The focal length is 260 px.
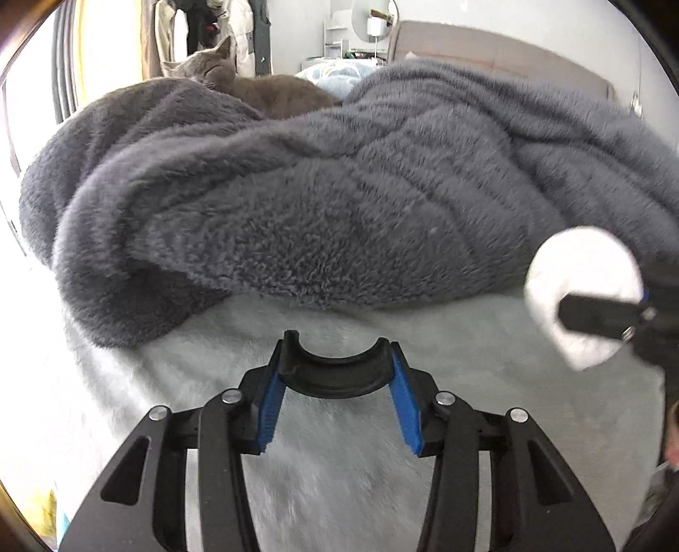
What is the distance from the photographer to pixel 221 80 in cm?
26.6

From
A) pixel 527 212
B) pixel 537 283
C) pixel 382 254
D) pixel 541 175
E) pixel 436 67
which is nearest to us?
pixel 537 283

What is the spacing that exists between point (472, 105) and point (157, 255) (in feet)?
1.072

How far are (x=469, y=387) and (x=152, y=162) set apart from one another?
0.646 feet

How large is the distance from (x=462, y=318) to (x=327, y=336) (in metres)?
0.096

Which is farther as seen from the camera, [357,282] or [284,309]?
[284,309]

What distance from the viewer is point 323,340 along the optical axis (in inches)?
6.15

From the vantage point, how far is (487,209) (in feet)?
0.500

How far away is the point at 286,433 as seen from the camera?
0.372 feet

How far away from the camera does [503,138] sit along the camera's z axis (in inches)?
8.35

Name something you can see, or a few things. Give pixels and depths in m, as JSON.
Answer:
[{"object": "grey fleece blanket", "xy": [340, 204], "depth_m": 0.128}]

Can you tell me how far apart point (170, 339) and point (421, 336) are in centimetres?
16.8

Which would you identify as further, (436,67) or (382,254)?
(436,67)

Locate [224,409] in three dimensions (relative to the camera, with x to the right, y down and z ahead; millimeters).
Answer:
(-34, 39, 68)

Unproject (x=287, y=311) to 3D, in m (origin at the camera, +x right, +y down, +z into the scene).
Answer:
(-0.033, 0.020, 0.172)

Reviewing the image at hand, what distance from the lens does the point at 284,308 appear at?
17.3 centimetres

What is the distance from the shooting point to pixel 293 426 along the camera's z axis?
0.117m

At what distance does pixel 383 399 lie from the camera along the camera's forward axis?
5.08 inches
